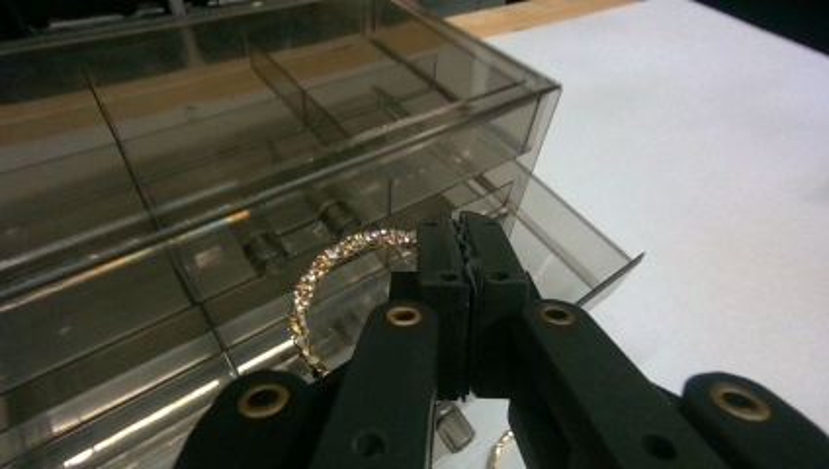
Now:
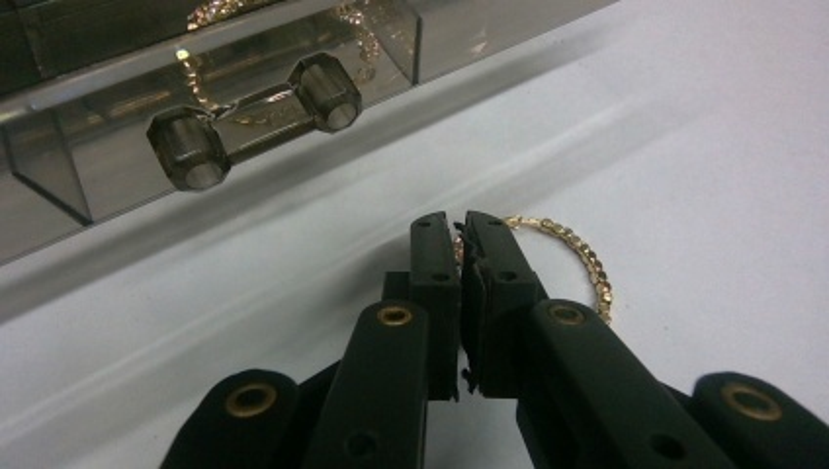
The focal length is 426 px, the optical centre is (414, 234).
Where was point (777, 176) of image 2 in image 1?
hidden
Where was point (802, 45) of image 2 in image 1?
[702, 291]
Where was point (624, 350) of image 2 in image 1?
on the gripper
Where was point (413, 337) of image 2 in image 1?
on the gripper
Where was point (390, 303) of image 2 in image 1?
on the gripper
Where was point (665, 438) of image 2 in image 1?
on the gripper
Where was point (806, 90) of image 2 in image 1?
[710, 328]
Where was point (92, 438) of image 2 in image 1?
out of view
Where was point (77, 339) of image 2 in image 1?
out of view
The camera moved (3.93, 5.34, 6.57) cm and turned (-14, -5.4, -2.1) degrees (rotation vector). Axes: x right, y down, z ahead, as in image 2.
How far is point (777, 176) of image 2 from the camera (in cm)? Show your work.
In image 1: hidden, so can't triangulate
Depth ≈ 13.3 cm
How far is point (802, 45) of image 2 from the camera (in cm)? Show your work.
In image 1: (702, 291)
Lens distortion: small
With the camera's turn undone = (702, 291) rotated by (14, 5.4, 2.1) degrees = (762, 199)
Parallax in y = 199 − 45 = 154 px
Pixels from centre = 199 − 234 = -35 px
Depth = (focal length × move down − pixels from centre × move ahead) ÷ parallax = (426 × 5.34 − (-35) × 6.57) ÷ 154 = (2274.84 − (-229.95)) ÷ 154 = 2504.79 ÷ 154 = 16.3 cm
